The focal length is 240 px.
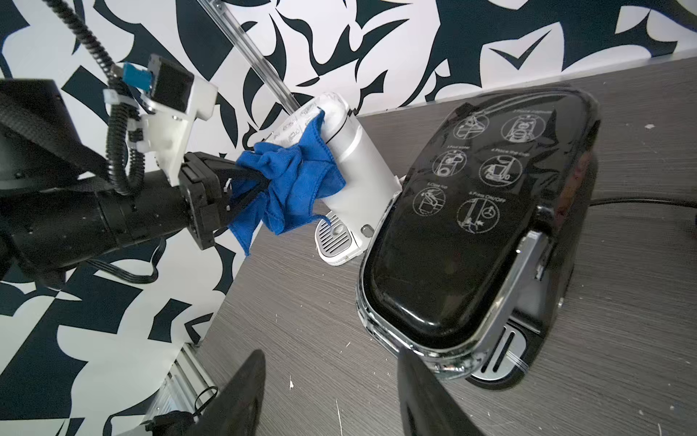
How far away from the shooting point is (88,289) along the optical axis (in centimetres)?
51.6

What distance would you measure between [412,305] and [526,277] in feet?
0.202

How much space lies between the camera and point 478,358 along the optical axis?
0.126 m

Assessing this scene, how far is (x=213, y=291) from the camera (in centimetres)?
71.0

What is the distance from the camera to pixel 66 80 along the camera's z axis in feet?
1.501

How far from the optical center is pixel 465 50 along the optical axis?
47.0cm

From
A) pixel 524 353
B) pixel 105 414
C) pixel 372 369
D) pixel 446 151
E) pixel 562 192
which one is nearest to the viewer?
pixel 562 192

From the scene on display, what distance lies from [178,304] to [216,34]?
66.2cm

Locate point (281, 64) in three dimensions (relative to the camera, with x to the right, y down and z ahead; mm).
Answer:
(-152, -409, 687)

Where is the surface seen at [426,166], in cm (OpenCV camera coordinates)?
(6.9, -3.7, 18.4)

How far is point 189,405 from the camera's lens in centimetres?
55.4

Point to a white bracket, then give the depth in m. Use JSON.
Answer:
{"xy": [170, 113], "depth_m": 0.196}

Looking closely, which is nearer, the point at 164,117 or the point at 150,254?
the point at 164,117

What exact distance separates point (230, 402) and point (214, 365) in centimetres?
63.4

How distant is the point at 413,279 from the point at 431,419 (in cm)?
9.2

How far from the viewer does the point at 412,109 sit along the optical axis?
580mm

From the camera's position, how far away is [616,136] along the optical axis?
32.8cm

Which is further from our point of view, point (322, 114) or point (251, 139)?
point (251, 139)
